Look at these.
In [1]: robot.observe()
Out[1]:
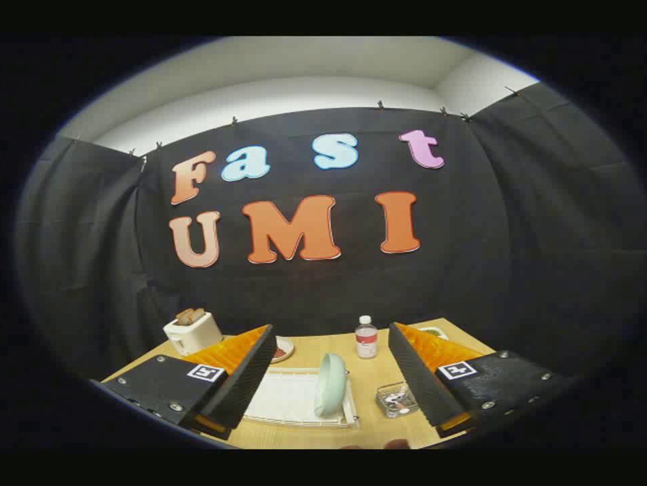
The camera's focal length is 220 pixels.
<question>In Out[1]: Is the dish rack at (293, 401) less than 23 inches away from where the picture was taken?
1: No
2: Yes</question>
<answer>2</answer>
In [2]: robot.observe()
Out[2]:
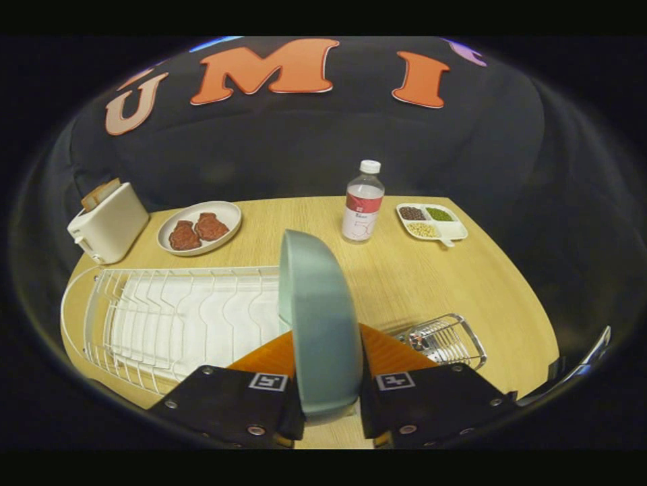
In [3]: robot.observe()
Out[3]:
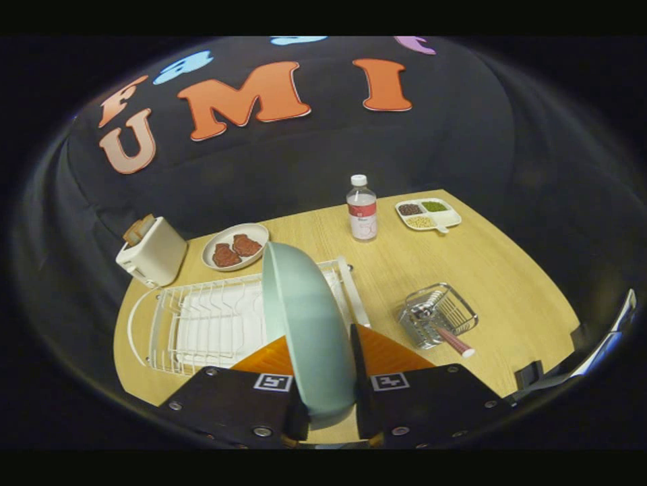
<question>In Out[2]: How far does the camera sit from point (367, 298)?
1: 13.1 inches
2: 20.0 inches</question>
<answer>1</answer>
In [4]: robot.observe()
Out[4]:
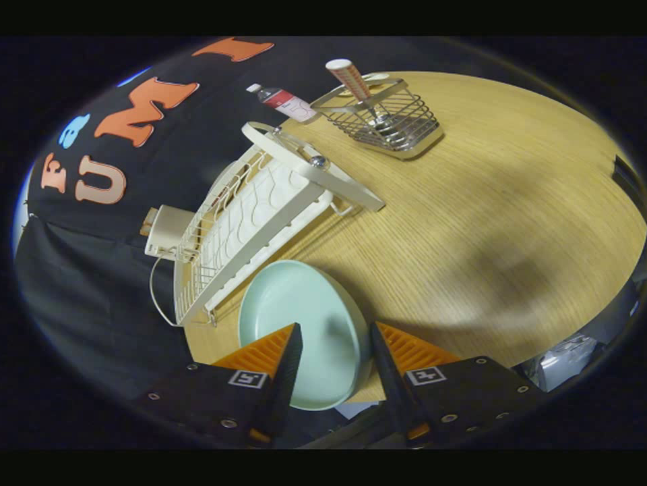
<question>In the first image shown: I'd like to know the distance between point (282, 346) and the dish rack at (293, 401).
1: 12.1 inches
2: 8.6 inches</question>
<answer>1</answer>
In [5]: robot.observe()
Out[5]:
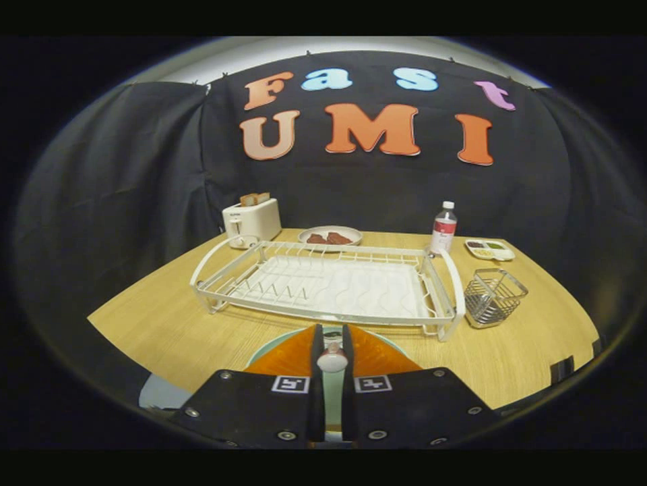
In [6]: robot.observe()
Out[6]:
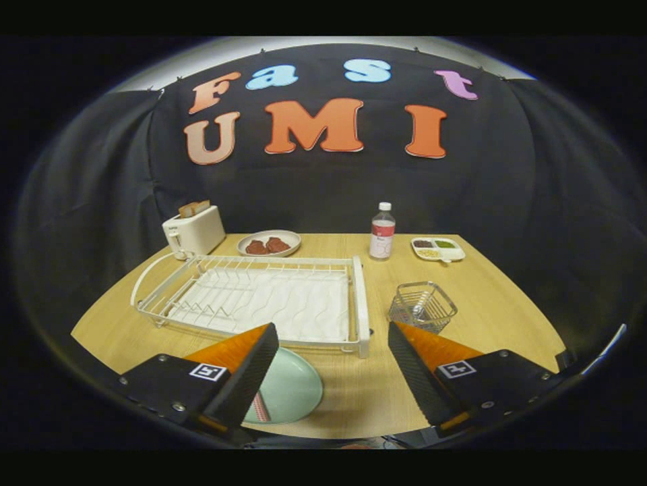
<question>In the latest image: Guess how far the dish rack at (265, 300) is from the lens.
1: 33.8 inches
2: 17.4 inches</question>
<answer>2</answer>
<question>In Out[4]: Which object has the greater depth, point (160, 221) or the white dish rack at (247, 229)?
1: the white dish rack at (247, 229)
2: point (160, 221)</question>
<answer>2</answer>
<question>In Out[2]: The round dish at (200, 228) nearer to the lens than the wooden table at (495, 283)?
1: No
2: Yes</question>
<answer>1</answer>
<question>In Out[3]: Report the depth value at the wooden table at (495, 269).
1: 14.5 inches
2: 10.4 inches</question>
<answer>1</answer>
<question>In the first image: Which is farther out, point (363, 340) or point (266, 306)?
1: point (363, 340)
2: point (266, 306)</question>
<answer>2</answer>
